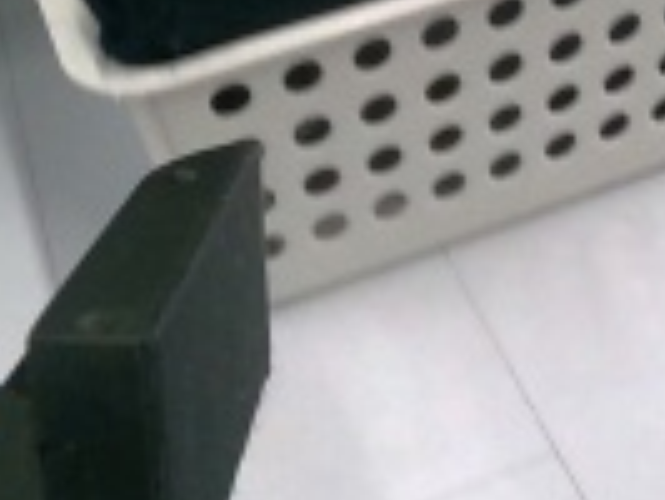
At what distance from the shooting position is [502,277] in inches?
10.43

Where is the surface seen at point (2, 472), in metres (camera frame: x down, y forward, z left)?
(0.013, 0.067, 0.019)

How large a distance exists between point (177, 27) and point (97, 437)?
14.1 centimetres

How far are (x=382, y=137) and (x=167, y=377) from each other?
0.165 m

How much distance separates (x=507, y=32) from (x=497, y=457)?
91 millimetres

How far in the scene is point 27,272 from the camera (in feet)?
0.942

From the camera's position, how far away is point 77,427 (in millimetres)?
76

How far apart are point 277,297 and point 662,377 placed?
9.1 cm

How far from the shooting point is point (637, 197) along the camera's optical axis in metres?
0.275

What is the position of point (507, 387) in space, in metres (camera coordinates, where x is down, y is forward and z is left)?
(0.031, 0.245, -0.040)

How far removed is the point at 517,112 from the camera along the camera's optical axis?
0.246 metres

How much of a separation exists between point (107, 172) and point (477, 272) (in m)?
0.109

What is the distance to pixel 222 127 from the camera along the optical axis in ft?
0.720

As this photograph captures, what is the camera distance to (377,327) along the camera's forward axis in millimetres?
261

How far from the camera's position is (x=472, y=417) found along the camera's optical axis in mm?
242

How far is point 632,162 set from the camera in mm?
272

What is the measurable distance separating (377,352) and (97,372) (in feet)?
0.606

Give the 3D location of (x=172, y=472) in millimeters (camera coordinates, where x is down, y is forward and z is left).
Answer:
(15, 77, 11)
